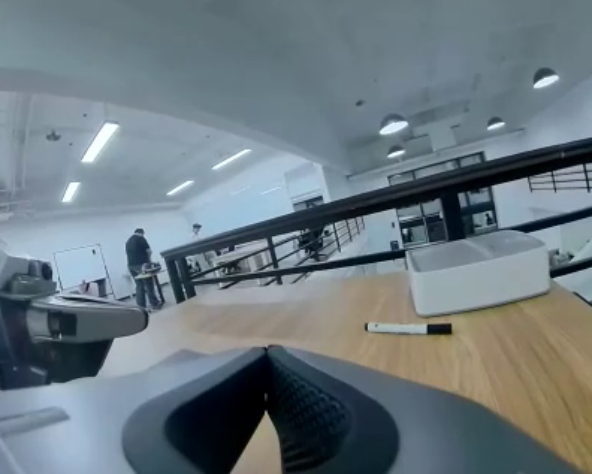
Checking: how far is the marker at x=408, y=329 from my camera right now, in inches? The distance between the lens and the marker at x=408, y=329 is 13.6 in.
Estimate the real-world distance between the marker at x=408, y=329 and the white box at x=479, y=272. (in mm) The actual distance between the marker at x=408, y=329 and the white box at x=479, y=272 is close to 156 mm.
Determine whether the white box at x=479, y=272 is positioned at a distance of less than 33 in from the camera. yes
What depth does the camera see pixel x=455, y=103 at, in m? From where the picture was taken, pixel x=455, y=103 is about 4.983 m away.
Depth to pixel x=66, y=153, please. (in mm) The estimated depth of pixel x=66, y=153 from the camera is 3062 mm.
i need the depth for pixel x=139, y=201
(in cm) In this image, the depth of pixel x=139, y=201 is roughly 560.5 cm.
